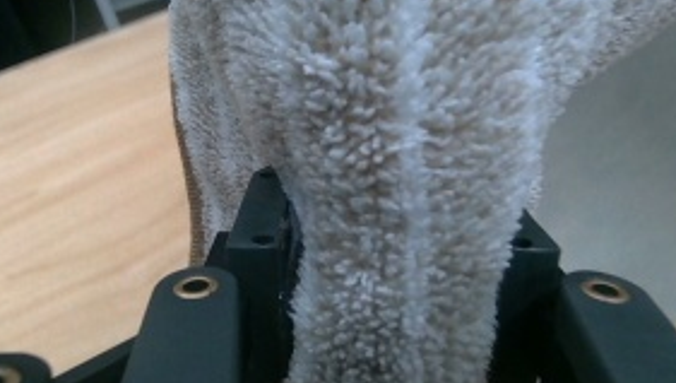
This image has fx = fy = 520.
How far is the point at (82, 25) from where the picture was taken? A rough figure will do. Spell it out. -> Sixty-two inches
camera distance: the point at (6, 22) less than the point at (328, 285)? Answer yes or no. -> No
Looking at this photo, what's the depth of the point at (275, 210)? A rough figure will do. Spell it out. -> Three inches
